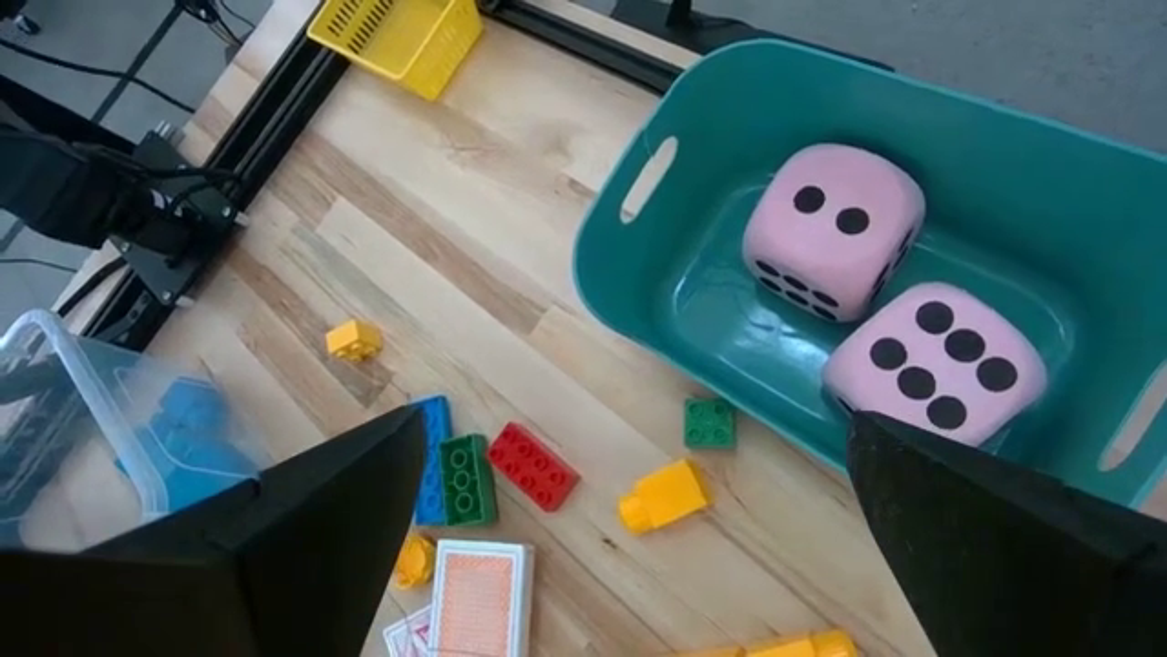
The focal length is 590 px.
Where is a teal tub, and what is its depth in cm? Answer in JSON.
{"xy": [1043, 238], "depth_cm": 32.6}
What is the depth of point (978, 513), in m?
0.076
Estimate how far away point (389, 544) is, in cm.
9.2
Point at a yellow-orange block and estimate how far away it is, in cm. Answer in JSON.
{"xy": [670, 493], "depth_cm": 37.4}
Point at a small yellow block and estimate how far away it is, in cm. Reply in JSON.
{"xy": [420, 572], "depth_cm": 43.8}
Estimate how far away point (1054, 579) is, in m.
0.065
